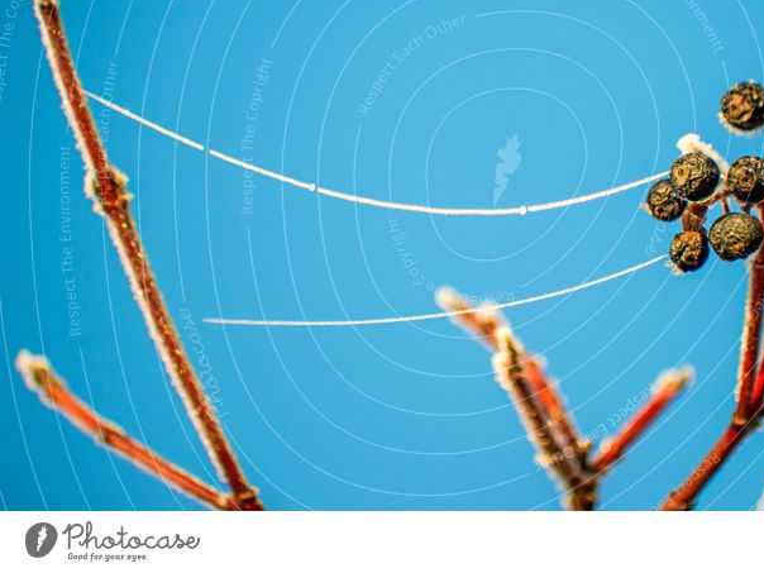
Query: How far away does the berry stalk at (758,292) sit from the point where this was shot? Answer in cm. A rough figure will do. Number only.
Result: 17
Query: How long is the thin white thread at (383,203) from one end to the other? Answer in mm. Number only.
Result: 90
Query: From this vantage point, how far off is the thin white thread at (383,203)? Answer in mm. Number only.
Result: 211
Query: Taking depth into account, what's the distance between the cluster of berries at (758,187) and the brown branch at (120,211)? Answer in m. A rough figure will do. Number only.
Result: 0.08
